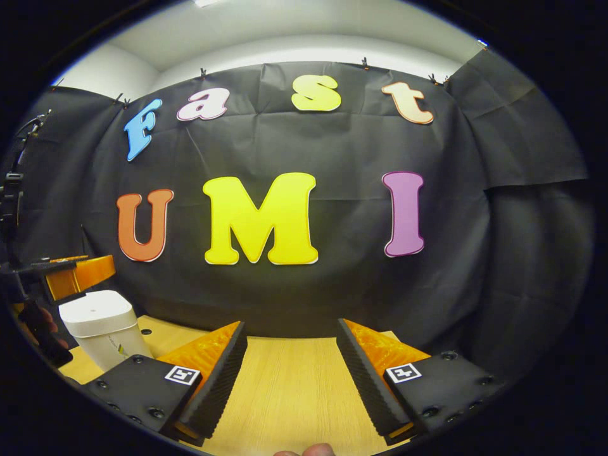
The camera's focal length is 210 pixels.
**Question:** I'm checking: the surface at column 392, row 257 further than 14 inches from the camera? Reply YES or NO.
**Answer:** YES.

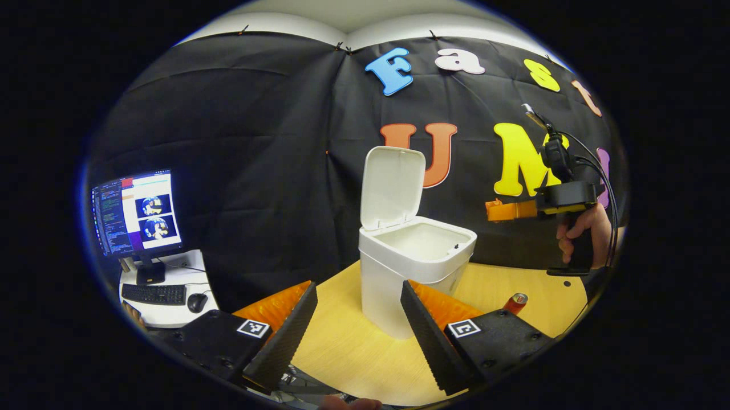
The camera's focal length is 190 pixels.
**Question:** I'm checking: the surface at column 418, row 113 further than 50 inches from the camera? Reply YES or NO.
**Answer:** NO.

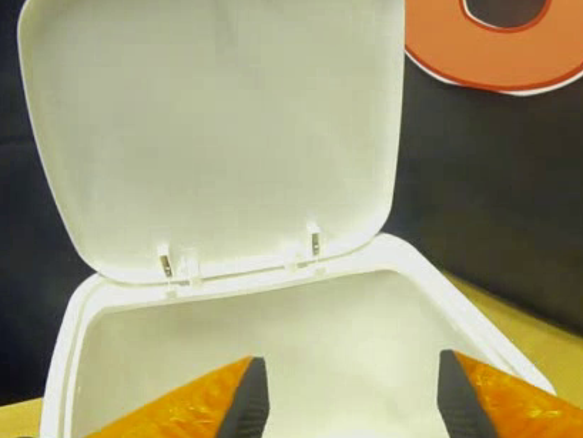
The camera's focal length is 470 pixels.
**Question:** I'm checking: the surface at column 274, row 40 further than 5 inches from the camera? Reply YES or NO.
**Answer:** YES.

